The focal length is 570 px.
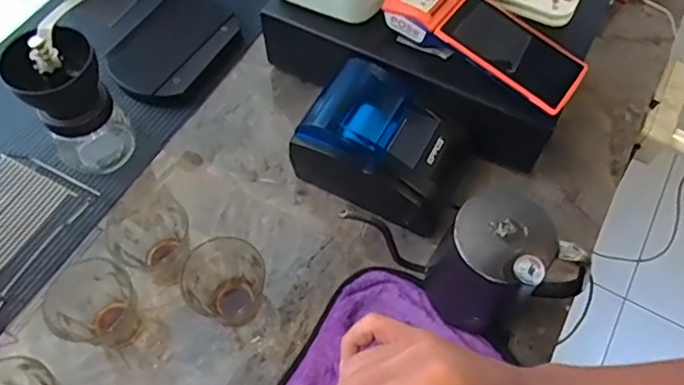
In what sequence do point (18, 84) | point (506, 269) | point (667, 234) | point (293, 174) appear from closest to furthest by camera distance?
point (506, 269)
point (18, 84)
point (293, 174)
point (667, 234)

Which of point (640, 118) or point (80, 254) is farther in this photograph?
point (640, 118)

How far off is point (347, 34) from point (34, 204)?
1.292 ft

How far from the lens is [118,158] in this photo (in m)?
0.68

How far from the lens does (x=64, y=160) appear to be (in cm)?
64.3

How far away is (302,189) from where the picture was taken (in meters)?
0.67

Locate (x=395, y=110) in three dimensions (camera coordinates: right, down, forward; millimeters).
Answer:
(57, -88, 606)

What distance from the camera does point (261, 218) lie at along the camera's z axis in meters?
0.64

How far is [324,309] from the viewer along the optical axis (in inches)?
23.24

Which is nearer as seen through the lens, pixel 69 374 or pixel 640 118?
pixel 69 374

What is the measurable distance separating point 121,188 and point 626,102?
630mm

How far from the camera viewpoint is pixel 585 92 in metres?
0.72

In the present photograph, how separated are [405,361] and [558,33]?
0.51 m

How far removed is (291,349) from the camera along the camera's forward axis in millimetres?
569

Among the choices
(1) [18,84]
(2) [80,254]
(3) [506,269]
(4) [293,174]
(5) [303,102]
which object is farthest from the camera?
(5) [303,102]

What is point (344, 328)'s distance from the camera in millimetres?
570

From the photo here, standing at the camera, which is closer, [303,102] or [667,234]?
[303,102]

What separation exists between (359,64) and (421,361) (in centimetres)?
39.3

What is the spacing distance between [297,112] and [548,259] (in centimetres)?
39.0

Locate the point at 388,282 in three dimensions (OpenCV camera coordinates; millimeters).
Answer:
(49, 96, 602)

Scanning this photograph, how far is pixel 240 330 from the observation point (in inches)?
23.60

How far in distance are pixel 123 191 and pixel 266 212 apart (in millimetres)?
170

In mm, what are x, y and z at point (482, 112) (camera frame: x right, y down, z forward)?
(153, -88, 619)
